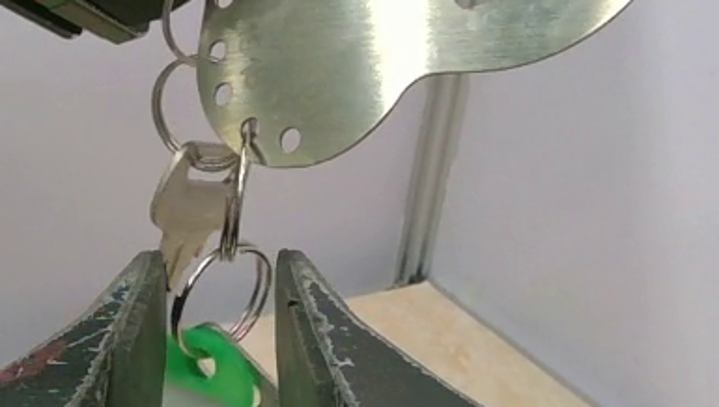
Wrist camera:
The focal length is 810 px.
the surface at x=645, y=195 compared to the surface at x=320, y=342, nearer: the surface at x=320, y=342
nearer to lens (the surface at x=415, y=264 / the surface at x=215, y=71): the surface at x=215, y=71
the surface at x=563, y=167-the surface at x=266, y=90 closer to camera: the surface at x=266, y=90
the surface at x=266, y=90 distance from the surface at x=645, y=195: 0.70 m
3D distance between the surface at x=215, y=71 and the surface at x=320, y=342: 0.06 m
